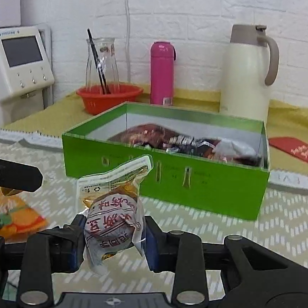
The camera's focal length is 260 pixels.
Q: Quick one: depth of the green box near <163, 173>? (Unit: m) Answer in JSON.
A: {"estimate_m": 0.318}
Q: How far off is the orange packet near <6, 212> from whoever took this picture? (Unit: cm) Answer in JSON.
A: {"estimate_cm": 26.5}
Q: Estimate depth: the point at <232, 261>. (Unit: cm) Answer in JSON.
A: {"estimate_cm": 7.6}
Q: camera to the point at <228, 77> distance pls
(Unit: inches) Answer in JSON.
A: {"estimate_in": 24.5}
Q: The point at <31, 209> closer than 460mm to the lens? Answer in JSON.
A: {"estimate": true}
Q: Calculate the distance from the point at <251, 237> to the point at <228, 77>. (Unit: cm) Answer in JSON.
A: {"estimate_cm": 45.2}
